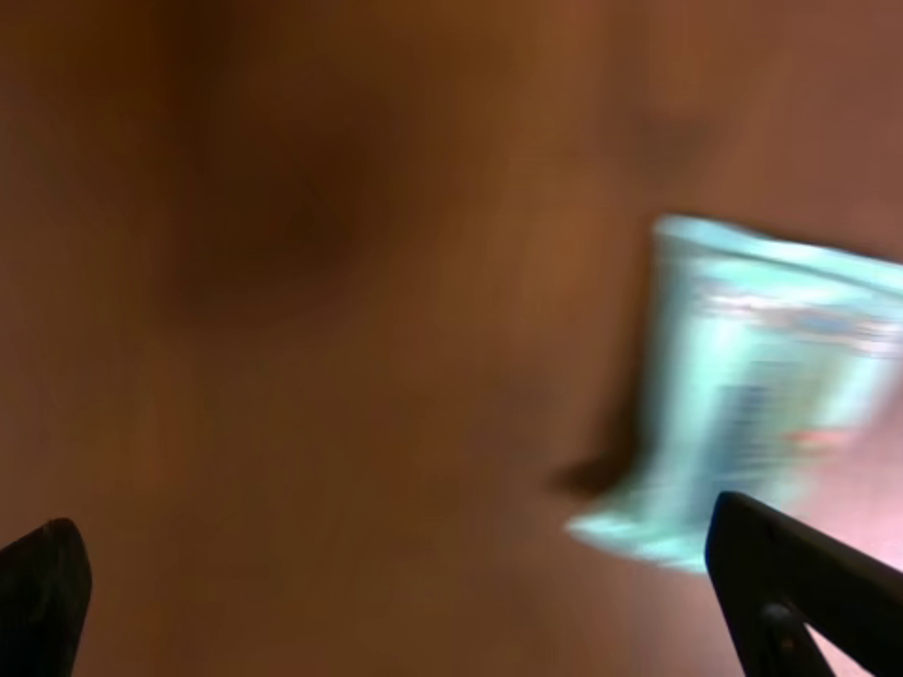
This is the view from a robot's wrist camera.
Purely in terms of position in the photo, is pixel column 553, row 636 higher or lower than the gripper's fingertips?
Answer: In the photo, pixel column 553, row 636 appears lower than the gripper's fingertips.
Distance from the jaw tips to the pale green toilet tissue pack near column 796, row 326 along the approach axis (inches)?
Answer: About 5.2 in, forward only.
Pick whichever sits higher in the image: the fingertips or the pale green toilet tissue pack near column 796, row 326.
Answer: In the image, the pale green toilet tissue pack near column 796, row 326 appears higher than the fingertips.
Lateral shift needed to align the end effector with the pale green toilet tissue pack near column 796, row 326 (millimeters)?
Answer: That's 150 mm to the right.
